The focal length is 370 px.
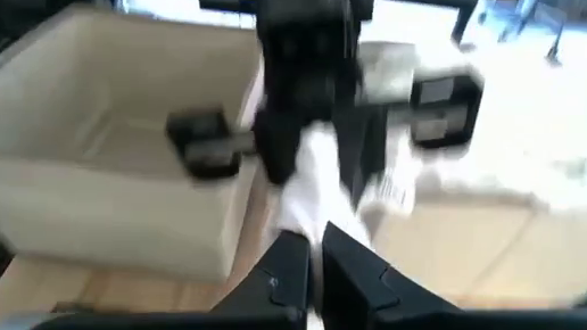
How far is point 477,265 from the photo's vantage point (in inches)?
16.12

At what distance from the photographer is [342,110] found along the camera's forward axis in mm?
201

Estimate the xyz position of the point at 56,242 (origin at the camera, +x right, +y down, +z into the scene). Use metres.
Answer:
(-0.288, 0.095, 0.435)

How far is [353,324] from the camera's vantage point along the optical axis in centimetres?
6.8

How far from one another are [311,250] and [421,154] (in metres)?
0.179

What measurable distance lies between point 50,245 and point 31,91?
19.5 cm

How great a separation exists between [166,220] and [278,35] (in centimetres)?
25.3

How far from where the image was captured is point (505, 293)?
458mm

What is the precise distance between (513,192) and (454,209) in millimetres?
51

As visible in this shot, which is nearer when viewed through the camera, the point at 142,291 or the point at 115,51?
the point at 142,291

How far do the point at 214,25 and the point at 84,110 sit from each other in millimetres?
245

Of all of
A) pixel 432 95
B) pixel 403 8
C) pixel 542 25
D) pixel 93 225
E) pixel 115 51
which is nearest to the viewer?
pixel 432 95

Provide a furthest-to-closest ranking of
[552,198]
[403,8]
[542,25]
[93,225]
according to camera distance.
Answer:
[542,25] → [403,8] → [93,225] → [552,198]

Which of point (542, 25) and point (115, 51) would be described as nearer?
point (115, 51)

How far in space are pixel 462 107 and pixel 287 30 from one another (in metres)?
0.108

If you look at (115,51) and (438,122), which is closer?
(438,122)

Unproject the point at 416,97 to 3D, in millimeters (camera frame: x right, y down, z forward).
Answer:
(70, -38, 211)

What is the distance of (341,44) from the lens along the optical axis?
0.672 feet

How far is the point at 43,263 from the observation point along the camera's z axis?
1.517ft

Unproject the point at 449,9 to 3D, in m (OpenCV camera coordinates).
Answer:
(0.364, -0.362, 0.873)

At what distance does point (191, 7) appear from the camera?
92.2 cm

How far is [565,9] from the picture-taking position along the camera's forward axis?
2796mm

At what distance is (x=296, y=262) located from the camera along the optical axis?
0.253ft
